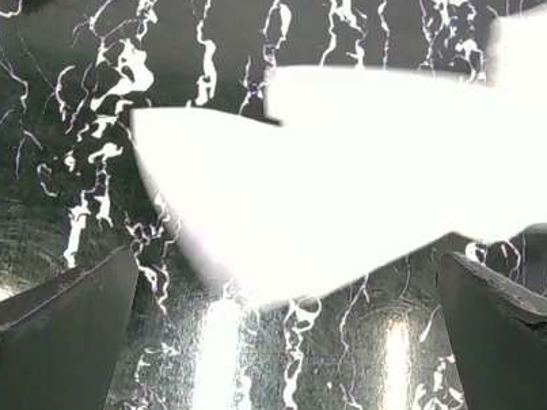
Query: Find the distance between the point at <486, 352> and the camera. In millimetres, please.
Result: Roughly 111 mm.
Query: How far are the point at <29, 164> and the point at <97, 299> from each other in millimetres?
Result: Roughly 260 mm.
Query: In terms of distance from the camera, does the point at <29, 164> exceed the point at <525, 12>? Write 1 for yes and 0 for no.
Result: 0
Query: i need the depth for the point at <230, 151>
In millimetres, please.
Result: Roughly 390 mm.
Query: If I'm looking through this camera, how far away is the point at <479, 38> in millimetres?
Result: Roughly 484 mm.
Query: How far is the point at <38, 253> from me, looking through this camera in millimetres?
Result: Roughly 342 mm.
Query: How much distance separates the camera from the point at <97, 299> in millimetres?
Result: Roughly 122 mm.
